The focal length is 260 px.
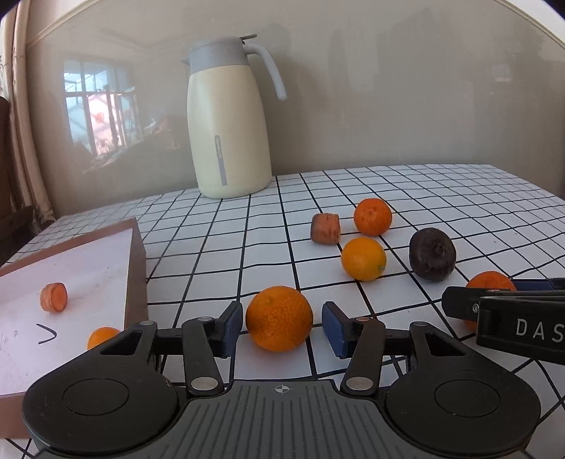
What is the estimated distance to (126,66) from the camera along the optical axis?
0.403m

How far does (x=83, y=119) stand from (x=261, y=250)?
57.3 centimetres

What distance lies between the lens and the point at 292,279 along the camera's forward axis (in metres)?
0.215

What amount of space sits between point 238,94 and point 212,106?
0.044 metres

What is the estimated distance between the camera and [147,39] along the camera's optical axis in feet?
1.250

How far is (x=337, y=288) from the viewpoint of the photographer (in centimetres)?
19.8

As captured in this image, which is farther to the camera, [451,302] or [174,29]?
[174,29]

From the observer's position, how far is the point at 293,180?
471mm

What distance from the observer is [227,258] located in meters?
0.255

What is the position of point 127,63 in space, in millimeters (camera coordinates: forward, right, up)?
(401, -338, 393)

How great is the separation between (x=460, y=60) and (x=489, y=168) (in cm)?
28.2

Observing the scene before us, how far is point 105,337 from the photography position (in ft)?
0.416

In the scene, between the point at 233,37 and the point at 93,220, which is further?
the point at 93,220

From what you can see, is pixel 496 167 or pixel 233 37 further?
pixel 496 167

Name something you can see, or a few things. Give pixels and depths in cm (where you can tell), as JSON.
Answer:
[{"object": "grid-patterned tablecloth", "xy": [441, 198], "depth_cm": 34.0}, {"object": "brown-walled tray", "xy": [136, 272]}, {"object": "cream jug", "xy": [228, 120], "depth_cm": 36.3}, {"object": "small orange", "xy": [102, 336]}, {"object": "carrot slice", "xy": [54, 297]}, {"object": "pebbled orange", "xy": [279, 319], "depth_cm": 13.3}]

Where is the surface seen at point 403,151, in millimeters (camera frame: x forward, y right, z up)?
(528, 275, 208)

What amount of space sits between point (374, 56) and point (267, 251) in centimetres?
48.7

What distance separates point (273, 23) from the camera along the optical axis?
1.291 ft
